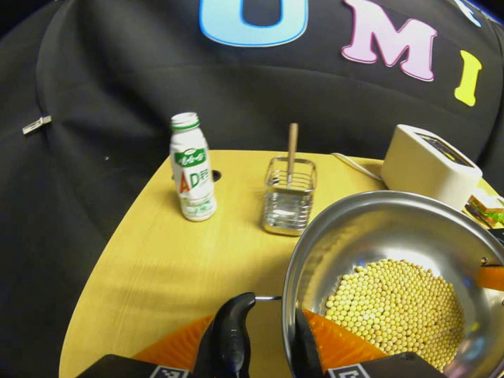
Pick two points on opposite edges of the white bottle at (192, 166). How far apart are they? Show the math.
Actual size ≈ 5.7 cm
Opposite edges: (172, 170), (211, 164)
Apparent size = √((211 - 172)² + (170 - 164)²) = 39 px
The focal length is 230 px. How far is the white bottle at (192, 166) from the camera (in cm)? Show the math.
Distance = focal length × actual size / apparent size = 230 × 5.7 / 39 = 33.6 cm
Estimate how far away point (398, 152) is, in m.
0.451
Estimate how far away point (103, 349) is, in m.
0.172
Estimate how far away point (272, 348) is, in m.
0.213
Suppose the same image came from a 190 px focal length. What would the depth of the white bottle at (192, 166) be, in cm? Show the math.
Distance = focal length × actual size / apparent size = 190 × 5.7 / 39 = 27.8 cm
